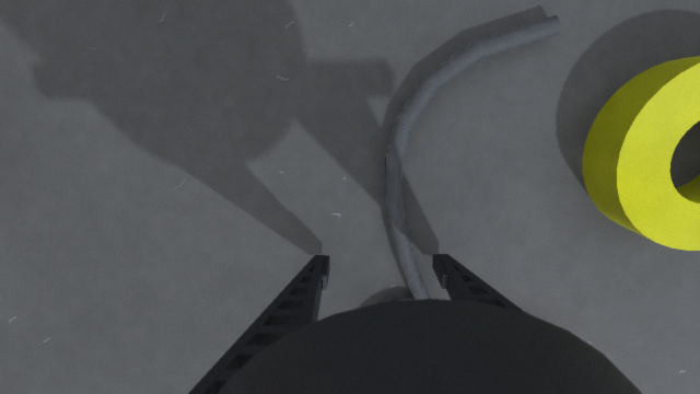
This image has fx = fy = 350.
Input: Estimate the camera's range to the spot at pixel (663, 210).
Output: 12.2 cm
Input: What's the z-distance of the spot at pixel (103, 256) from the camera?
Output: 15.3 cm
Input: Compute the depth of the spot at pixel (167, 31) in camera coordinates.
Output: 12.8 cm
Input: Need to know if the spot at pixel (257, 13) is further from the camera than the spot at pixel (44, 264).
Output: no
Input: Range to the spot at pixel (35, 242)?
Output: 15.2 cm
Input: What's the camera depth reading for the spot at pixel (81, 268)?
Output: 15.5 cm
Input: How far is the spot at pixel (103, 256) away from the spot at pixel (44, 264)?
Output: 2.8 cm
